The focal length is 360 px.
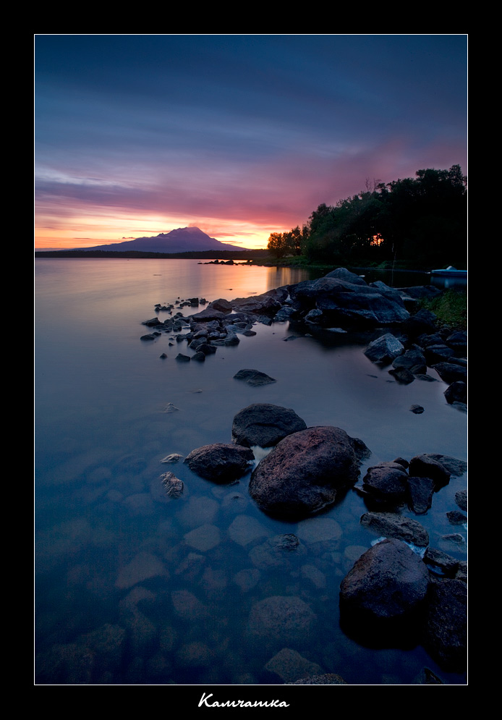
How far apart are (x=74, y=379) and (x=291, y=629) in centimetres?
854

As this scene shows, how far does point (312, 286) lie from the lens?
66.2ft

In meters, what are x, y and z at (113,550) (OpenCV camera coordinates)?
(-1.44, 2.00, 3.76)

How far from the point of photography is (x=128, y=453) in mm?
5602

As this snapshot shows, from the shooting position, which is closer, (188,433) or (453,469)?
(453,469)

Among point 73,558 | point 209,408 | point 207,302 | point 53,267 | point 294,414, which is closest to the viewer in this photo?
point 73,558

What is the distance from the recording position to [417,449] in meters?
5.95

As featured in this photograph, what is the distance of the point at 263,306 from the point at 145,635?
1917 centimetres

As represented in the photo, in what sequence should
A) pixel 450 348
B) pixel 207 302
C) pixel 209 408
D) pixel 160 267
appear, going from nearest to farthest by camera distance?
pixel 209 408 < pixel 450 348 < pixel 207 302 < pixel 160 267

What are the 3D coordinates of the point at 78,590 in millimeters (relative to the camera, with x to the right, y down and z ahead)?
(-1608, 2144, 3334)

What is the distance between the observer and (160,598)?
3191 mm

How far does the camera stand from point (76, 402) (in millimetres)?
7898

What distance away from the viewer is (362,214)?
2512 inches

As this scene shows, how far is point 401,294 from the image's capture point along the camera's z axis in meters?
21.1

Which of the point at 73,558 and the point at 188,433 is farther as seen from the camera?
the point at 188,433

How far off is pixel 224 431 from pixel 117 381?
4304 millimetres

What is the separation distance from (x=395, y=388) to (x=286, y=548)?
6.40 metres

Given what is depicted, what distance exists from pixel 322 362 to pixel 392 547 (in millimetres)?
8766

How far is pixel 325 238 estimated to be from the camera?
63.3 meters

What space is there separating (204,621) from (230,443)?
8.59 feet

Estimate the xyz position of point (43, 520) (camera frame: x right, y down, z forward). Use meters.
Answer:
(-2.48, 1.92, 4.27)

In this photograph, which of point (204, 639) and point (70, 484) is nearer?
point (204, 639)

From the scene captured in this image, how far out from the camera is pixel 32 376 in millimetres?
2408
